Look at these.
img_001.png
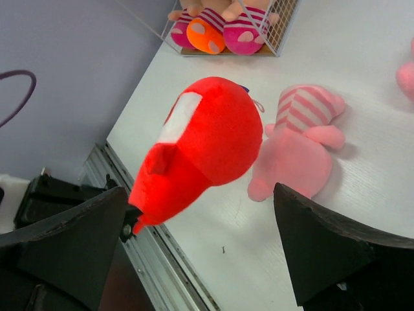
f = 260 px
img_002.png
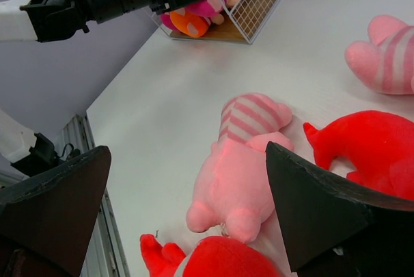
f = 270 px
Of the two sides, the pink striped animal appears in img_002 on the right.
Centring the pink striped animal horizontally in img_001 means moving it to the left.
